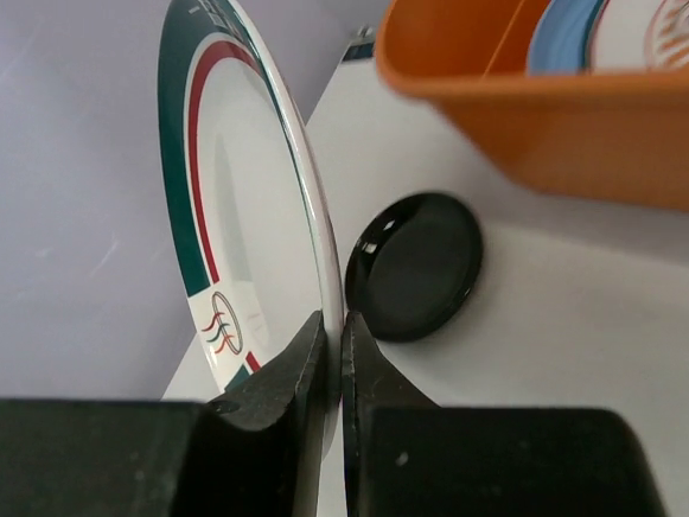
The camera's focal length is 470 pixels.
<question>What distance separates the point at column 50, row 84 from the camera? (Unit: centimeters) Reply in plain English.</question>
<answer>I'd estimate 54.1 cm.</answer>
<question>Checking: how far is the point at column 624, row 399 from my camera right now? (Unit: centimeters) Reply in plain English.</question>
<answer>It's 27.6 cm away.</answer>
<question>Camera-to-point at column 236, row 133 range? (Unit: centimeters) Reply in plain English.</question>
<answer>It's 21.4 cm away.</answer>
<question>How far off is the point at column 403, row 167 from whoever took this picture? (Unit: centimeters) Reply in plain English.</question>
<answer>It's 50.7 cm away.</answer>
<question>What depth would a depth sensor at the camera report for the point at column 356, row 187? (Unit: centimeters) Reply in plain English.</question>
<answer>Its depth is about 55.0 cm.</answer>
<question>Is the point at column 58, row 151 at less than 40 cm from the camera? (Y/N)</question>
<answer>N</answer>
